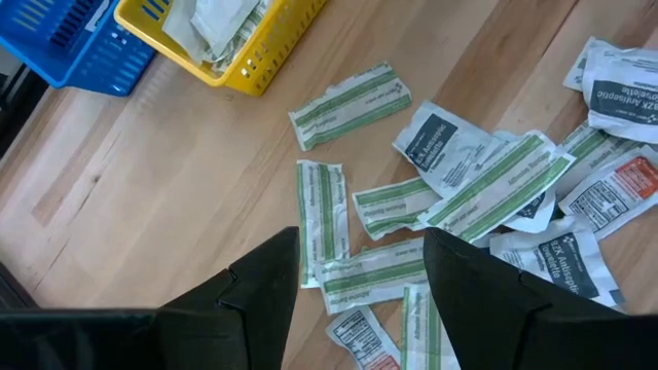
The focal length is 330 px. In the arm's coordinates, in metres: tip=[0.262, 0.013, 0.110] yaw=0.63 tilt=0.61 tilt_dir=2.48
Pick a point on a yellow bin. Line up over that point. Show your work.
Yellow bin: at (263, 65)
Where the gripper would land: (380, 255)
Gap right in the picture ≈ -0.074 m
Gap up in the picture ≈ 0.129 m
Picture right, in the arm's axes = (cos(yaw), sin(yaw)) = (cos(0.63), sin(0.63)) = (0.808, 0.589)
Picture up, in the arm's axes = (-sin(yaw), cos(yaw)) = (-0.589, 0.808)
Move = gap right × picture right + gap up × picture up = -0.074 × (0.808, 0.589) + 0.129 × (-0.589, 0.808) = (-0.136, 0.061) m
Goal = tip + move = (0.262, 0.013) + (-0.136, 0.061) = (0.126, 0.074) m
Length of the move = √((-0.136)² + 0.061²) = 0.149 m
Lined up before moving (within 0.02 m)? 0.149 ≥ 0.02, so no
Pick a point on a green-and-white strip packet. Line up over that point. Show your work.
Green-and-white strip packet: at (371, 96)
Where the gripper would land: (380, 255)
Gap right in the picture ≈ -0.002 m
Gap up in the picture ≈ 0.108 m
Picture right, in the arm's axes = (cos(yaw), sin(yaw)) = (cos(0.63), sin(0.63)) = (0.808, 0.589)
Picture up, in the arm's axes = (-sin(yaw), cos(yaw)) = (-0.589, 0.808)
Move = gap right × picture right + gap up × picture up = -0.002 × (0.808, 0.589) + 0.108 × (-0.589, 0.808) = (-0.065, 0.086) m
Goal = tip + move = (0.262, 0.013) + (-0.065, 0.086) = (0.197, 0.099) m
Length of the move = √((-0.065)² + 0.086²) = 0.108 m
Lined up before moving (within 0.02 m)? 0.108 ≥ 0.02, so no
